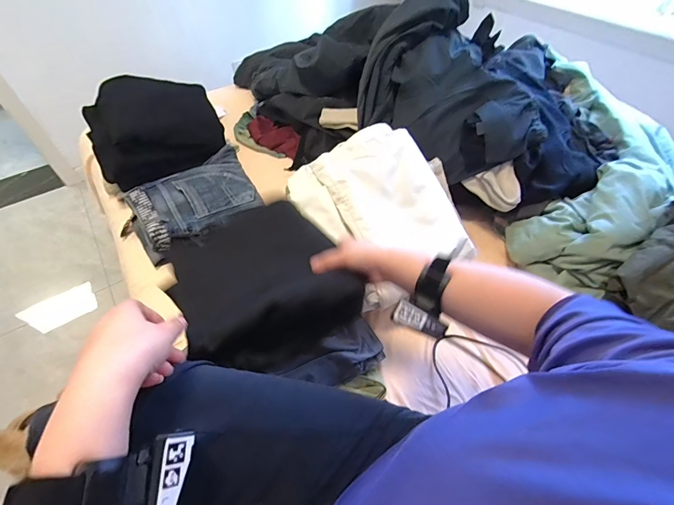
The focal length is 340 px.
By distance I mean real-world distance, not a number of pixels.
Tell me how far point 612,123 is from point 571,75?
226mm

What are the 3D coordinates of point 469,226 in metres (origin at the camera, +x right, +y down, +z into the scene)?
(0.355, -0.070, 0.917)

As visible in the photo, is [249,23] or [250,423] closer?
[250,423]

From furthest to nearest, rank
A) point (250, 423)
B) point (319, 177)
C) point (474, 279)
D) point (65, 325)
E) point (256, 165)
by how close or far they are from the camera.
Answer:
point (65, 325) > point (256, 165) > point (319, 177) > point (474, 279) > point (250, 423)

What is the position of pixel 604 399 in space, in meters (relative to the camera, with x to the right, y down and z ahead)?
(0.170, 0.094, 0.218)

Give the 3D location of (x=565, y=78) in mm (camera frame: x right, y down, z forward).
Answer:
(719, -545, 1075)

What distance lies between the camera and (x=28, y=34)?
5.138 ft

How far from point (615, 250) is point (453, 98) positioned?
1.540ft

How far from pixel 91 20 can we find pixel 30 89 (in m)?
0.500

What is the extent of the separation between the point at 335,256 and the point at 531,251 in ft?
1.642

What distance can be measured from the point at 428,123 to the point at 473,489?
773 millimetres

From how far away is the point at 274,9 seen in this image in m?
2.124

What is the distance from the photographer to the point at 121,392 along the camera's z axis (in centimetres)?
25.2

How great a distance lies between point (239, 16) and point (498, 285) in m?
2.413

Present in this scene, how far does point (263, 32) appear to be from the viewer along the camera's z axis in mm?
2203

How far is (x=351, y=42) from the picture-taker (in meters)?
0.975

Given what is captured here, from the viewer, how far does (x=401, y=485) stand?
9.99 inches

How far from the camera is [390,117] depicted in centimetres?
89.1

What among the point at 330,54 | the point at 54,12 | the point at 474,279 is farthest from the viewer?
the point at 54,12

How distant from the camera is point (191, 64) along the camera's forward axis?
2.143m

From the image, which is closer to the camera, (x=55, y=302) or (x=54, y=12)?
(x=55, y=302)

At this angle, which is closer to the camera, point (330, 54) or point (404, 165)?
point (404, 165)

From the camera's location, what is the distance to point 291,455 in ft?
1.134
